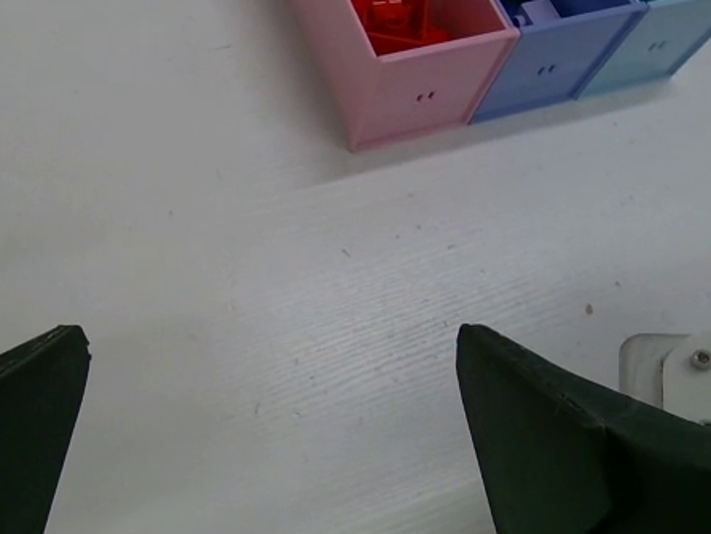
[request] If I wanted my jaws lined up with the purple-blue bin near 558,54, how far would I slide sideways?
[reply] Looks like 5.8 in right.
[request] How far forward is the purple-blue bin near 558,54, measured from the fingertips along where the gripper points?
[reply] 8.4 in more.
[request] Determine the left-right offset of the pink container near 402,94 from the fingertips.
[reply] Just about 2.5 in right.
